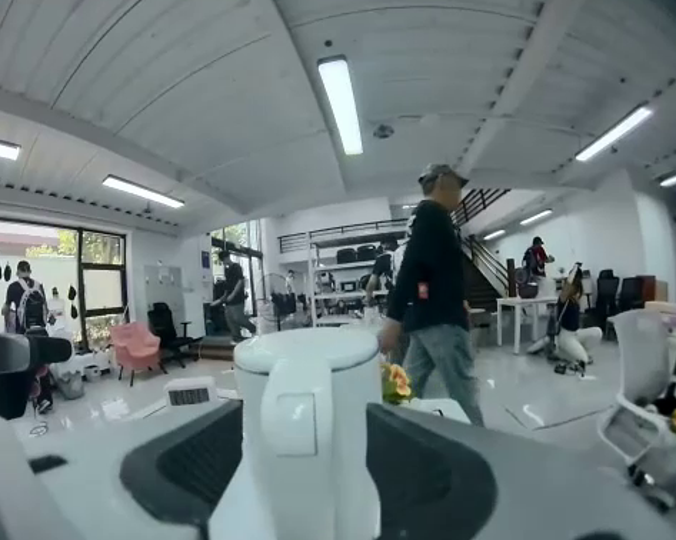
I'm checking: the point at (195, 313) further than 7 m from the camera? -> nope
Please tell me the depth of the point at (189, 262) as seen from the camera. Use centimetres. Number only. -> 422.4
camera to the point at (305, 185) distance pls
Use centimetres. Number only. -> 343.8
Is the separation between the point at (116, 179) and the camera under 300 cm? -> yep
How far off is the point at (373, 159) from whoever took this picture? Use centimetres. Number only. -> 294.4
